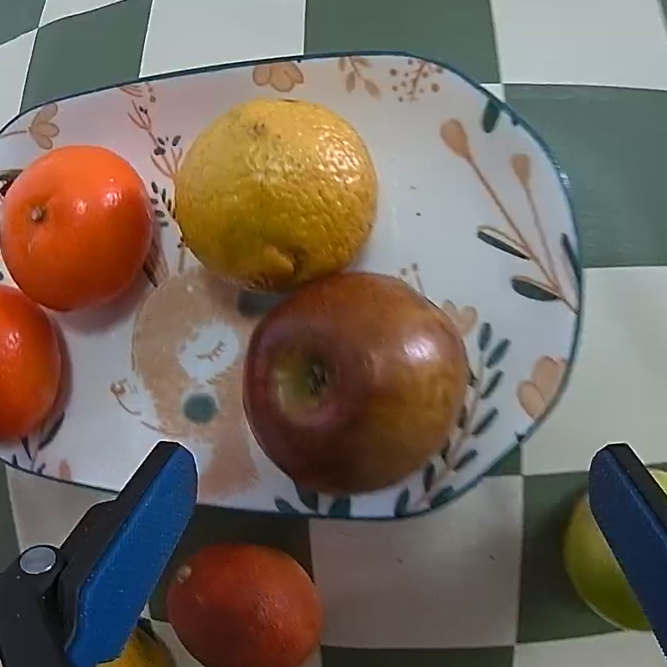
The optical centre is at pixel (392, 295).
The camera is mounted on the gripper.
<question>Estimate the offset from the camera to the lemon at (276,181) in centimetres, expressed along x right, y down, z forward.</question>
<answer>-2.9, -3.0, 13.0</answer>
